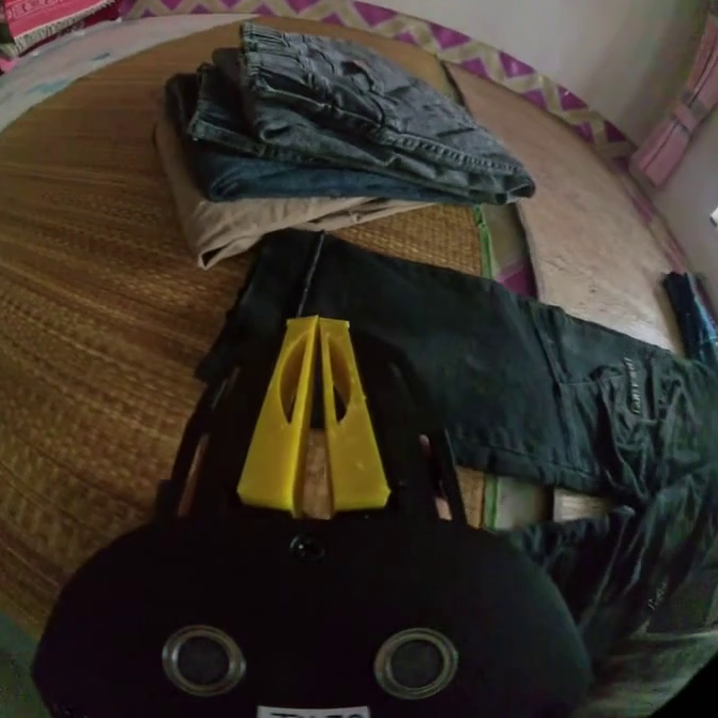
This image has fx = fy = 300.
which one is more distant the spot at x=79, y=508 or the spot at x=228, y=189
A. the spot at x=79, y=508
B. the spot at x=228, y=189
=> B. the spot at x=228, y=189
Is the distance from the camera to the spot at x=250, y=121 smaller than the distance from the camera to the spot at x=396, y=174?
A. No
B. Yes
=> B. Yes
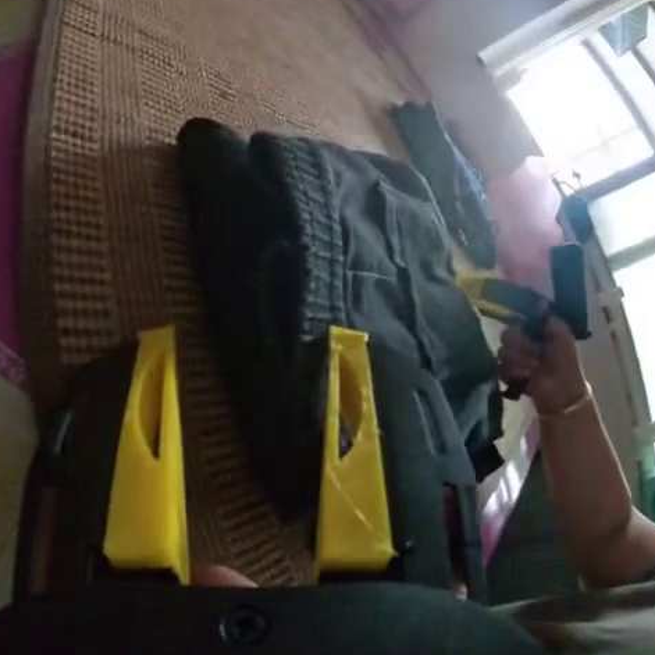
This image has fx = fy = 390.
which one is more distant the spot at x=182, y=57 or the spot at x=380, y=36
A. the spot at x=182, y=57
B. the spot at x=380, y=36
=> B. the spot at x=380, y=36
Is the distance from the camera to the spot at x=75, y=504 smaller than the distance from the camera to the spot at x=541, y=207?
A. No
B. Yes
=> B. Yes
